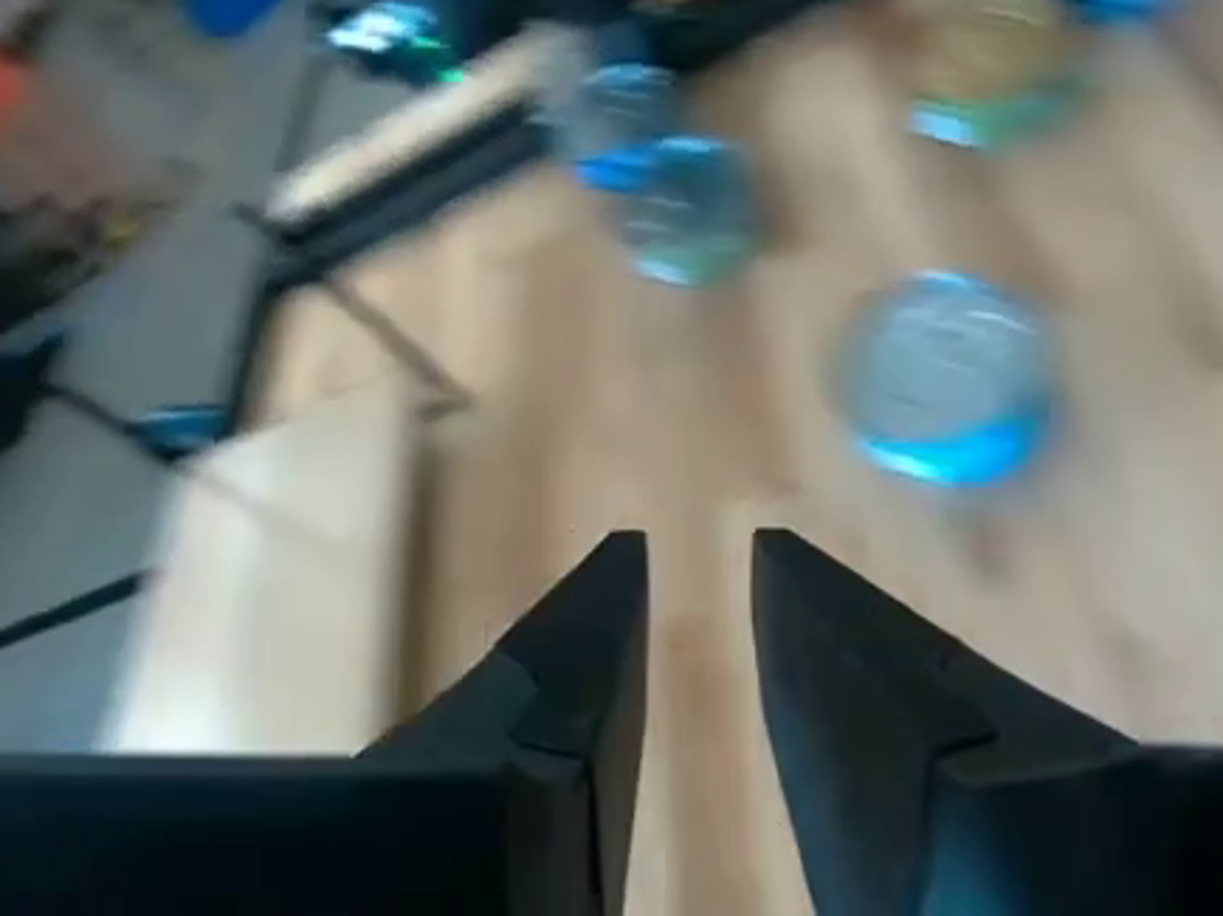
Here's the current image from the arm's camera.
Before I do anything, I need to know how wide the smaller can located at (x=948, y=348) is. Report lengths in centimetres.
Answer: 8.4 cm
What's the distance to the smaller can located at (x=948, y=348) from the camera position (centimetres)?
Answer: 37.8 cm
